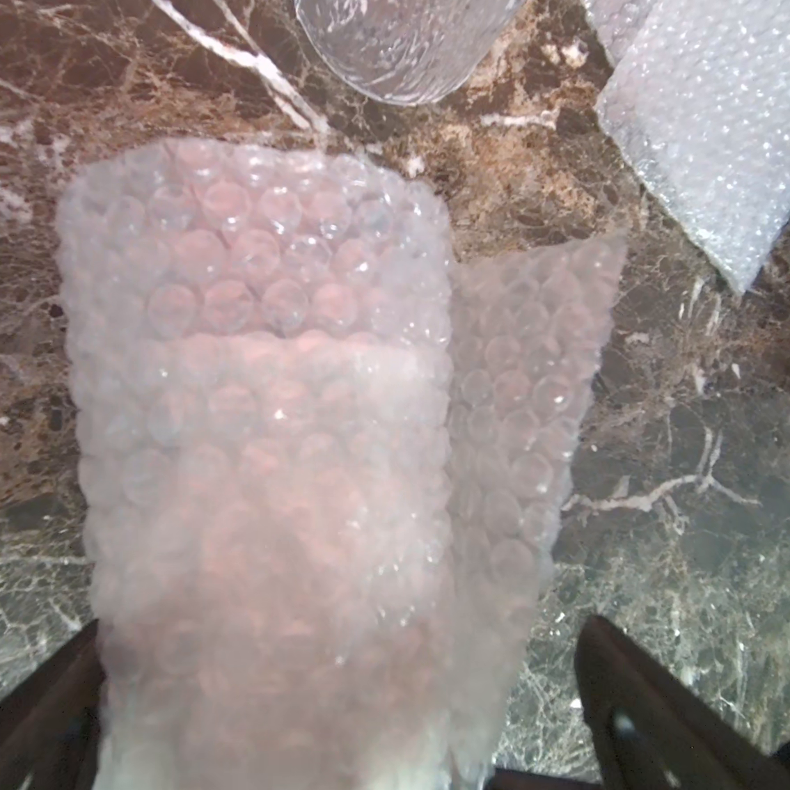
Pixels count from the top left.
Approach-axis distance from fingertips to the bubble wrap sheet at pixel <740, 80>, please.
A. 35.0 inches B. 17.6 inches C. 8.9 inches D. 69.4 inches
C
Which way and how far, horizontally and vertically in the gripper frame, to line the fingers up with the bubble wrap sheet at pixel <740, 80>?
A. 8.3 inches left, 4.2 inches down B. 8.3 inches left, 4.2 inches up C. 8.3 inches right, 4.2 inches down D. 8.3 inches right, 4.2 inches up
D
